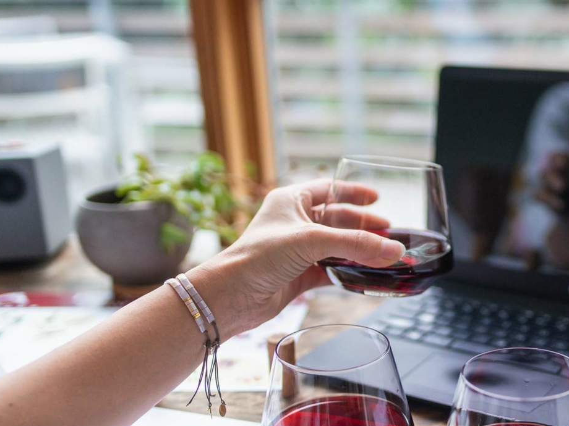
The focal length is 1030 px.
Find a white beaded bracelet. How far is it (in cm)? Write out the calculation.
Location: (209, 345)
Edge pixels: (185, 275), (221, 414)
Size in the image = √((221 - 185)² + (414 - 275)²) = 144 px
Actual size ≈ 8.9 cm
Depth = focal length · actual size / size in the image = 1030 · 8.9 / 144 = 63.7 cm
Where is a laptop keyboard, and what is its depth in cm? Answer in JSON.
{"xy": [558, 334], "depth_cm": 79.8}
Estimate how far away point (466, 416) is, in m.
0.568
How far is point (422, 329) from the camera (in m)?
0.804
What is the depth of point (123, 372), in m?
0.610
